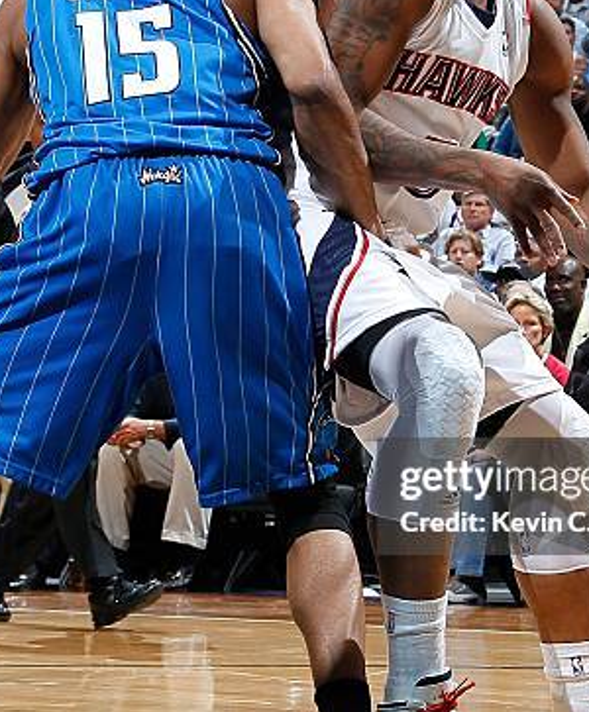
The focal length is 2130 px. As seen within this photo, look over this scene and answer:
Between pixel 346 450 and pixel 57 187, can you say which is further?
pixel 346 450

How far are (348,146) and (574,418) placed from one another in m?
0.80

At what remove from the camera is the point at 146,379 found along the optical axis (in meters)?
3.33

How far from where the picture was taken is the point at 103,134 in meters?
3.33

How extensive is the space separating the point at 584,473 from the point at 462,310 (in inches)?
14.6

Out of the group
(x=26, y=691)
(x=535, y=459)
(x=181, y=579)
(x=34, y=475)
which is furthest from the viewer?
(x=181, y=579)

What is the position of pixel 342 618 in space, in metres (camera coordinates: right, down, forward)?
(0.07, 0.40, 3.24)

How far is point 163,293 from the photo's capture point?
3250 millimetres

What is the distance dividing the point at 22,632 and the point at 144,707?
251 centimetres

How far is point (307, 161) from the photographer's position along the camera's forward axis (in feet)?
11.1

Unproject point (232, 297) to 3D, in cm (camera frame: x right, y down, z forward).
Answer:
(-9, -9, 323)

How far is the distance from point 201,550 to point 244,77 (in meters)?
6.18

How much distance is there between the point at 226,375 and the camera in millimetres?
3223

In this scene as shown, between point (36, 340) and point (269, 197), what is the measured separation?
42 cm

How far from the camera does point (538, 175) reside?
346 cm

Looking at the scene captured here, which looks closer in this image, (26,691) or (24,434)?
(24,434)

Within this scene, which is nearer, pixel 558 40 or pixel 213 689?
pixel 558 40

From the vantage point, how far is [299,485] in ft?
10.7

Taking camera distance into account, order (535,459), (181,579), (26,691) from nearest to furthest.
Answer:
(535,459)
(26,691)
(181,579)

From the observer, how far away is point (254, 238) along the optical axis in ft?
10.7

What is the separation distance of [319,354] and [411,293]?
21 cm

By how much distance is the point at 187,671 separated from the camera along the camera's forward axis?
629 centimetres

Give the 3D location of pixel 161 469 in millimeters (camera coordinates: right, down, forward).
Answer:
(-598, 514, 9688)
